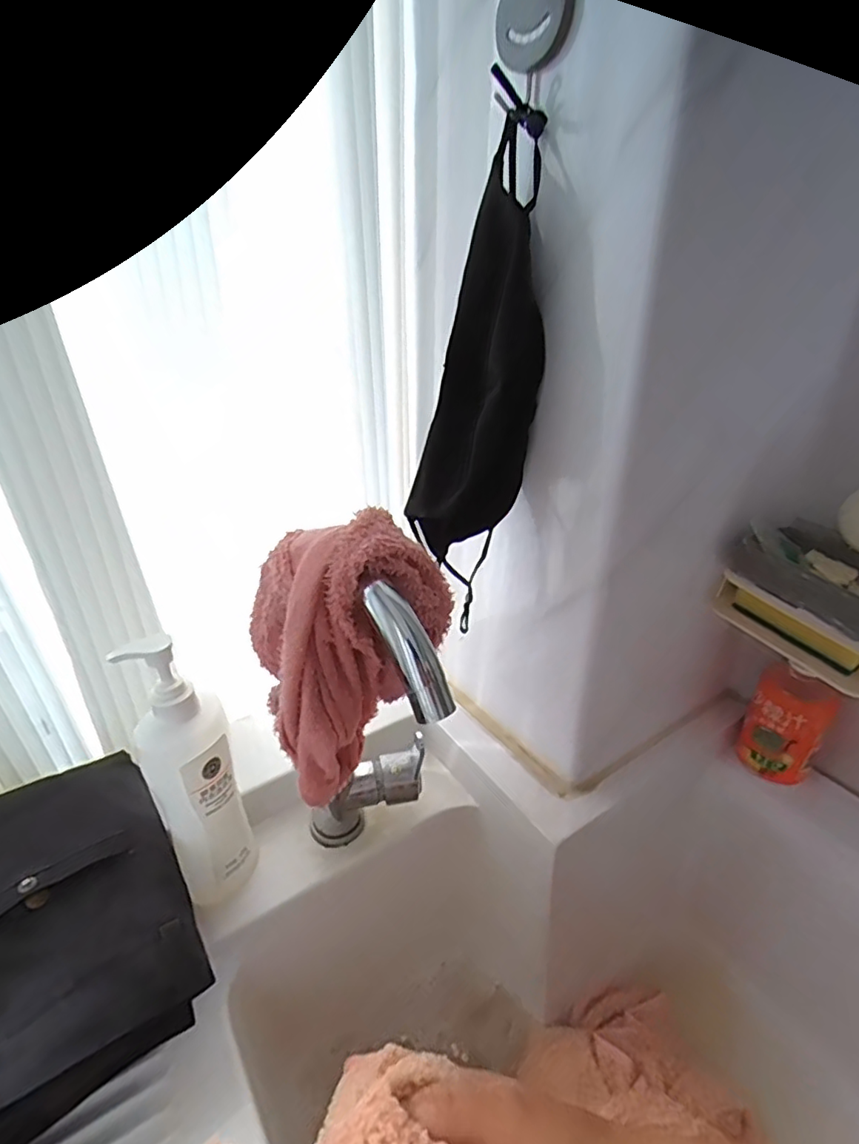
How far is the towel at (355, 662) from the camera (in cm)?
37.6
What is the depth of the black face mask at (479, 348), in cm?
43.0
